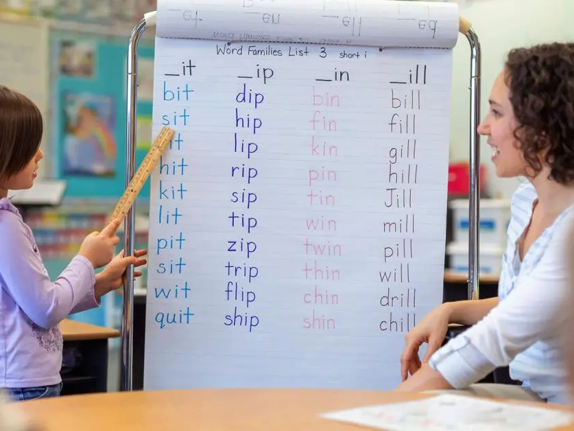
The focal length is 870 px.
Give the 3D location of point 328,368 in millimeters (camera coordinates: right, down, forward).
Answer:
(106, 388, 2207)

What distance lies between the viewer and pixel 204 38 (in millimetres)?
2190

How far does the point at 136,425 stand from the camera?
124cm

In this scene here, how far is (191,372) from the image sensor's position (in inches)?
85.3

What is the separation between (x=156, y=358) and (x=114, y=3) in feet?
10.2

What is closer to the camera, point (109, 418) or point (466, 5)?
point (109, 418)

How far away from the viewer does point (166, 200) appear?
2.17 m

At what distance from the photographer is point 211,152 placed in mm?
2189

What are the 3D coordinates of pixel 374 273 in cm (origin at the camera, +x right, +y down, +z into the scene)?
(22, 15, 222)

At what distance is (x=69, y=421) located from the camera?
1247 millimetres

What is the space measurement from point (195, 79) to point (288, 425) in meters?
1.17

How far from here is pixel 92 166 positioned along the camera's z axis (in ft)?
15.5

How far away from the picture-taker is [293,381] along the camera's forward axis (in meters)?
2.19

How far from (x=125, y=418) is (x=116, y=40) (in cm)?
379

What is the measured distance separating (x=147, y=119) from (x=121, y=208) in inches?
113

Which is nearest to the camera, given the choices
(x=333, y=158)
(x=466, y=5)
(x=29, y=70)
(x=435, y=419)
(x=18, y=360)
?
(x=435, y=419)

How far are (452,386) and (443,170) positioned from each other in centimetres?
70

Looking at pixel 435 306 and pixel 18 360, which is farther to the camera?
pixel 435 306

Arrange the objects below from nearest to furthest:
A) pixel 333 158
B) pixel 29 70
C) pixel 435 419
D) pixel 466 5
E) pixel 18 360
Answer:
pixel 435 419 → pixel 18 360 → pixel 333 158 → pixel 29 70 → pixel 466 5

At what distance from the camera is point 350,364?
87.0 inches

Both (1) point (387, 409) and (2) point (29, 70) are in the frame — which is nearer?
(1) point (387, 409)

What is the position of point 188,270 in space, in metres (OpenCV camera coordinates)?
(-0.25, 0.14, 2.17)

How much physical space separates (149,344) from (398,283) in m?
0.65
